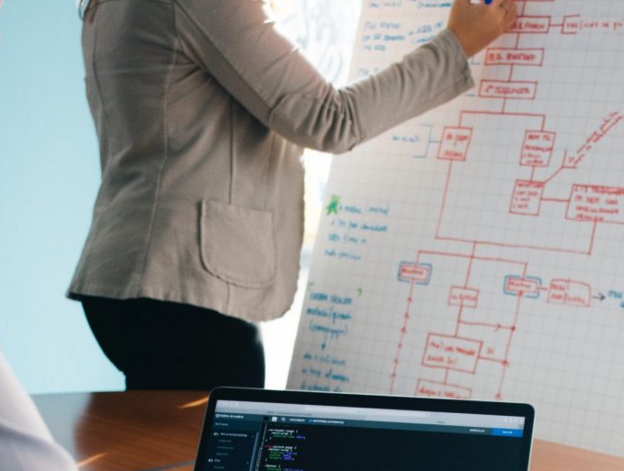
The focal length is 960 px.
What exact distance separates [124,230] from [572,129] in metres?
0.78

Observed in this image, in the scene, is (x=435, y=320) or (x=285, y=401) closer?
(x=285, y=401)

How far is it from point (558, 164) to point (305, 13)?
161 centimetres

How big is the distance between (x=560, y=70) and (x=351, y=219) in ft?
1.56

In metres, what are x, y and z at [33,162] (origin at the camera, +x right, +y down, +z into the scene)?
(-0.82, -0.21, 2.80)

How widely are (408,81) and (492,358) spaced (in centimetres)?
50

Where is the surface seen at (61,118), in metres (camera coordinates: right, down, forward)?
(-0.75, -0.35, 2.87)

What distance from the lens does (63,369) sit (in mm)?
2964

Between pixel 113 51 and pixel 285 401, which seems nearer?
pixel 285 401

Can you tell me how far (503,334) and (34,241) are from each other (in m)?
1.66

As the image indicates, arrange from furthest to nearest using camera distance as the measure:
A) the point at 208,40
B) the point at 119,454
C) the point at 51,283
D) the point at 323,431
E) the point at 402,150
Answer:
the point at 51,283 > the point at 402,150 > the point at 208,40 > the point at 119,454 > the point at 323,431

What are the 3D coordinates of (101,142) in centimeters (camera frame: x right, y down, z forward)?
(-37, -16, 168)

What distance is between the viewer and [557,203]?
1644 mm

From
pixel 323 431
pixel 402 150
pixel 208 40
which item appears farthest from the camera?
pixel 402 150

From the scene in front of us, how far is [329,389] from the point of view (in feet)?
5.88

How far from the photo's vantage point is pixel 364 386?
5.78ft

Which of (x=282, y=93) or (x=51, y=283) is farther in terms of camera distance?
(x=51, y=283)

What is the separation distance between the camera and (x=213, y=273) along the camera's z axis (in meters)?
1.56

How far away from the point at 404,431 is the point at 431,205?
37.7 inches

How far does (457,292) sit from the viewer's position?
1.70 m

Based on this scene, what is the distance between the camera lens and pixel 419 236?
1.77 meters

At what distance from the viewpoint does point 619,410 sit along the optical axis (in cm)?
153

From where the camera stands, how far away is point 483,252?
1.70 metres
